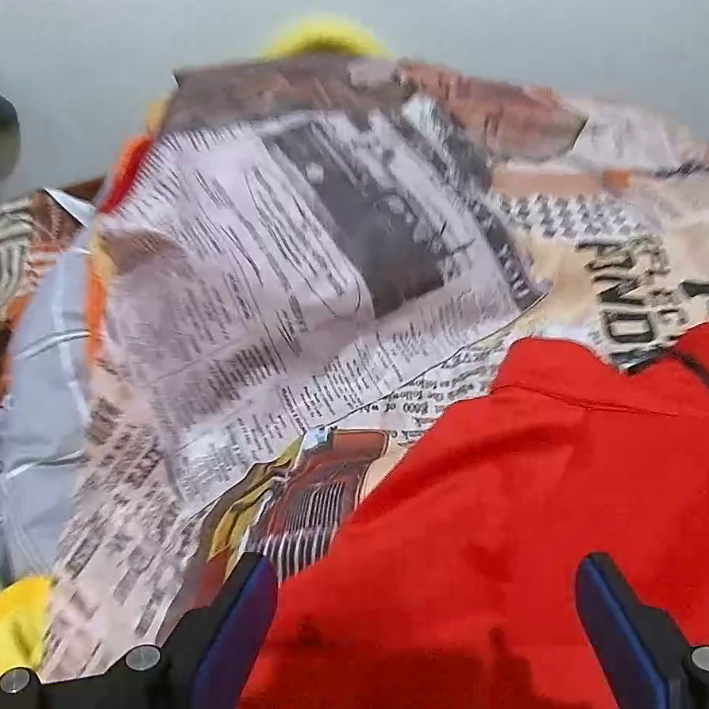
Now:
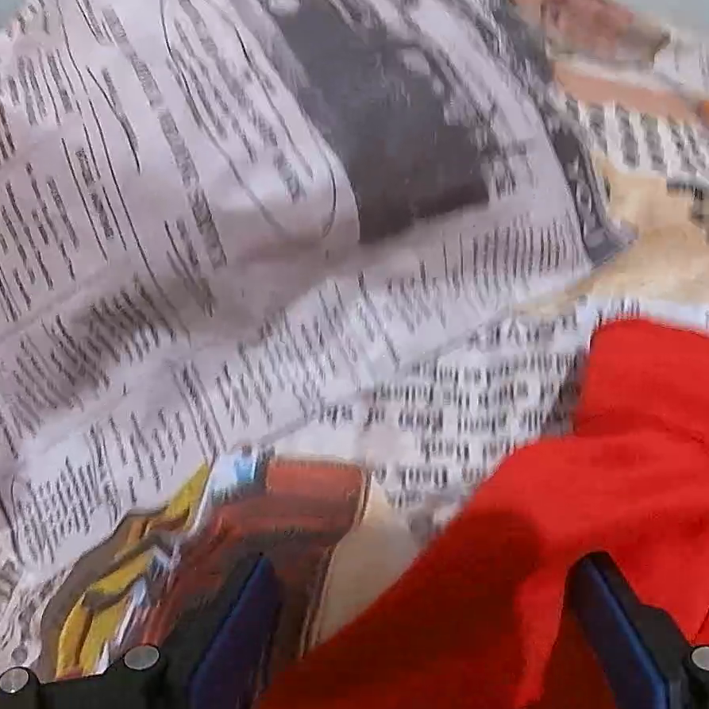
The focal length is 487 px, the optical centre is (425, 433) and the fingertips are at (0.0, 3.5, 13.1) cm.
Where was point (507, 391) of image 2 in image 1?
[462, 388]
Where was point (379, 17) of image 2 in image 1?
[371, 175]
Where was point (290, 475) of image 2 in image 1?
[345, 438]
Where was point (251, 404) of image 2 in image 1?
[321, 406]
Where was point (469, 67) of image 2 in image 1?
[428, 200]
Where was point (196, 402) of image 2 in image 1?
[290, 406]
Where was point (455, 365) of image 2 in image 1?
[434, 378]
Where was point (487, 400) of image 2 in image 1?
[453, 394]
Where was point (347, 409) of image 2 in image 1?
[374, 405]
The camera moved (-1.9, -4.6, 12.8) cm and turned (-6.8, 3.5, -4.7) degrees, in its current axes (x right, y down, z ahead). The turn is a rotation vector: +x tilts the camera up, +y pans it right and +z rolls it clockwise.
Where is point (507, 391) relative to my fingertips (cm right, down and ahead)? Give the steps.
In image 1: (462, 388)
Lens distortion: small
With the camera's turn undone = (462, 388) rotated by (6.8, -3.5, 4.7) degrees = (439, 331)
Shift in x = 439 − 507 = -68 px
Pixels from centre = 439 − 425 = 14 px
Depth = (focal length × move right − pixels from centre × move ahead) / shift = (487 × (-1.9) − 14 × 12.8) / (-68) = (-925.3 − 179.2) / (-68) = -1104.5 / (-68) = 16.2 cm
Right of the camera = (x − centre x) × depth / focal length = (507 − 425) × 16.2 / 487 = 2.7 cm
Down from the camera = (y − centre y) × depth / focal length = (391 − 433) × 16.2 / 487 = -1.4 cm
From the fingertips = (right, down, depth) − fingertips = (2.7, -1.4, 16.2) − (0.0, 3.5, 13.1) = (2.7, -4.9, 3.1) cm
Between the fingers? no
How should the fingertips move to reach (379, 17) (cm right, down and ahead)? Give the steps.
In image 1: (371, 175)
Lens distortion: too large to triangulate
Depth ≈ 13.8 cm
Right of the camera ≈ -1.8 cm
Down from the camera ≈ -16.3 cm
From the fingertips = (right, down, depth) − fingertips = (-1.8, -16.3, 13.8) − (0.0, 3.5, 13.1) = (-1.8, -19.8, 0.7) cm
Between the fingers? no
